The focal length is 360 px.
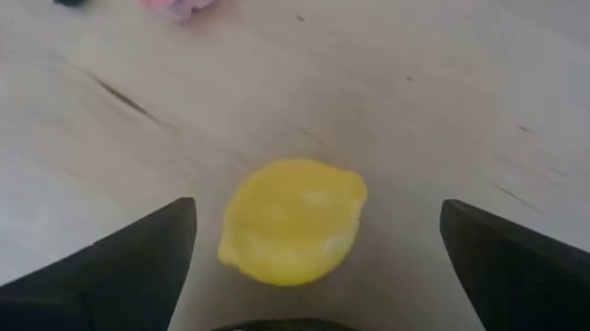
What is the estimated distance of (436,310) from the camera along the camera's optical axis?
0.150m

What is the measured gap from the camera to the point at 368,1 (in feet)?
0.429

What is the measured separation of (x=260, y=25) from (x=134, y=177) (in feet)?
0.279

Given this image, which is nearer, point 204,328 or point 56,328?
point 56,328

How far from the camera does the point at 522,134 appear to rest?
13.2cm

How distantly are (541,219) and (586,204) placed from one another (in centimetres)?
1.6

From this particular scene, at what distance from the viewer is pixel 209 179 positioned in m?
0.154

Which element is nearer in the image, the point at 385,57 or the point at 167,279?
the point at 167,279

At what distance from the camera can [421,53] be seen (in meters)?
0.131

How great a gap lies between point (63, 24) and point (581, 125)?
8.14 inches

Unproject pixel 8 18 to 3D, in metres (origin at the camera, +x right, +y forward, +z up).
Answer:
(-0.125, 0.155, 0.064)

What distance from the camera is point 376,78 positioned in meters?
0.136

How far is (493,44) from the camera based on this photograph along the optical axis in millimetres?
127

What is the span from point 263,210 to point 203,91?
58mm

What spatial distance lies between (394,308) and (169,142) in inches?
4.60

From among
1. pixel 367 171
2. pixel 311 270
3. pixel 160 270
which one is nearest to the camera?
pixel 160 270

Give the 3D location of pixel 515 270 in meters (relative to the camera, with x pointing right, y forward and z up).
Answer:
(0.047, 0.077, -0.022)

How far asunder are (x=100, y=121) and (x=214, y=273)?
0.083 metres

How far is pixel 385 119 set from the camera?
0.138m

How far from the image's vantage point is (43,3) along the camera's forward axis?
0.151 metres

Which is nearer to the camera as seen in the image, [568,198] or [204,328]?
[568,198]

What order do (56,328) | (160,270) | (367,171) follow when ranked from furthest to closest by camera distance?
(367,171) → (160,270) → (56,328)

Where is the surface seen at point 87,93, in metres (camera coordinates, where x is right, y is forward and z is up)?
(-0.090, 0.156, 0.031)
